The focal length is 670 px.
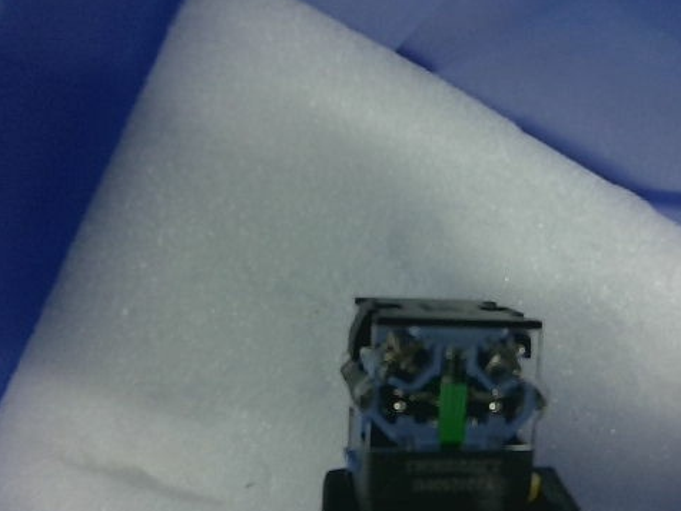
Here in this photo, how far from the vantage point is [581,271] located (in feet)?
0.661

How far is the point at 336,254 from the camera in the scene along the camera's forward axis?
0.645ft

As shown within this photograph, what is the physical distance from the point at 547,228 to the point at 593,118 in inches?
1.94

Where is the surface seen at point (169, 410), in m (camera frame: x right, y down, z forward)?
(-0.050, 0.046, 0.201)

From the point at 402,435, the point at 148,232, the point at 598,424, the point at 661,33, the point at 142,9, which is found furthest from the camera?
the point at 598,424

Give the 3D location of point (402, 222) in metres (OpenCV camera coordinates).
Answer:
(0.018, -0.010, 0.196)

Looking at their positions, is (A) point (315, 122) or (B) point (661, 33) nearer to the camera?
(B) point (661, 33)

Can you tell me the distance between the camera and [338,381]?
8.02 inches

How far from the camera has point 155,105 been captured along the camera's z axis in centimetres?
18.5

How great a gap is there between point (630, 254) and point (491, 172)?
0.170 ft

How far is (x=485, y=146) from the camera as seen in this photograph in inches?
7.55

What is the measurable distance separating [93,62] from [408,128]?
0.268ft

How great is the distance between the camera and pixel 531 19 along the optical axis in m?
0.124

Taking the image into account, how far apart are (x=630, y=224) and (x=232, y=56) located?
12.6 cm

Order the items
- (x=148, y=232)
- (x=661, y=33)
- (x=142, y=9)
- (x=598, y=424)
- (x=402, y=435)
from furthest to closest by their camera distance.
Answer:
(x=598, y=424)
(x=148, y=232)
(x=142, y=9)
(x=402, y=435)
(x=661, y=33)

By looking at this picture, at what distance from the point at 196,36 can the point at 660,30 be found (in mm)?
120

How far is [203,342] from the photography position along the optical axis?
19.8cm

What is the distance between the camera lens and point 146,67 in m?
0.183

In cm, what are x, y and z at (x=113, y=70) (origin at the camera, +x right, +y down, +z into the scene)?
(-5.6, -4.6, 17.2)

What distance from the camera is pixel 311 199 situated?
0.631 ft

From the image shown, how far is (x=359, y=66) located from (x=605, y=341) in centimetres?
11.4

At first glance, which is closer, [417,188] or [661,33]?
[661,33]

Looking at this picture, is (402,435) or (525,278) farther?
(525,278)
